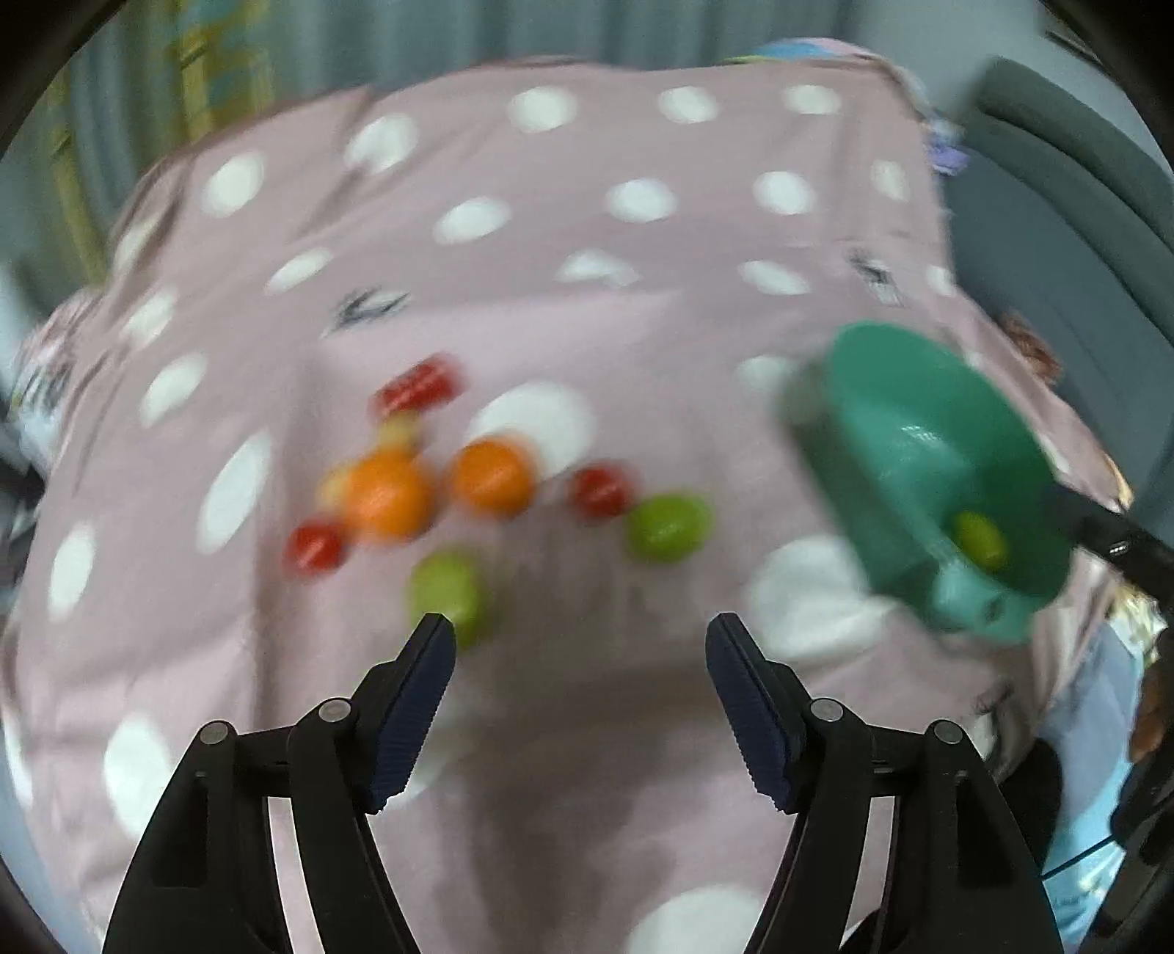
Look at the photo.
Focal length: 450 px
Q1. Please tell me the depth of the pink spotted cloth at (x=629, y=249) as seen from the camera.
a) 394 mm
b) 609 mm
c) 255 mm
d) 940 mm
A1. a

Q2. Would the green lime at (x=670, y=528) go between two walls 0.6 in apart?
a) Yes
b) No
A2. b

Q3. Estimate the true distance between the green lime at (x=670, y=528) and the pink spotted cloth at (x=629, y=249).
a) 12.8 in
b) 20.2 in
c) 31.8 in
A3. a

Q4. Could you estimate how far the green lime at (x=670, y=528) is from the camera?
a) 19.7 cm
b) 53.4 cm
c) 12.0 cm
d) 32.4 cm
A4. a

